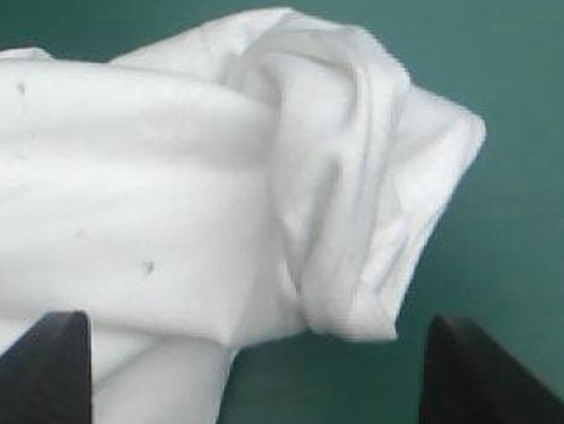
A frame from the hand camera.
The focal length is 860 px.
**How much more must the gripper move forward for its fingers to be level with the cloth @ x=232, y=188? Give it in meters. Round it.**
0.07

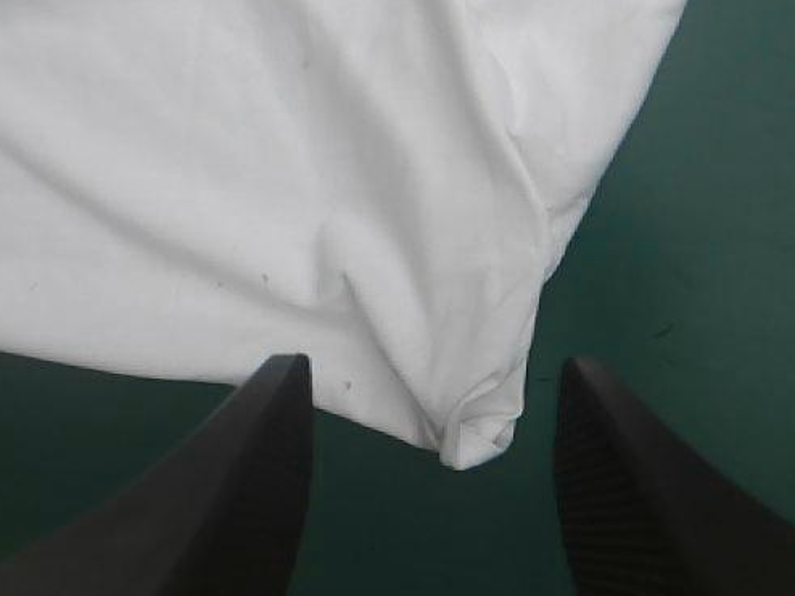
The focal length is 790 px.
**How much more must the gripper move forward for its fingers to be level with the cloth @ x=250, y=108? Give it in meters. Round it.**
0.18

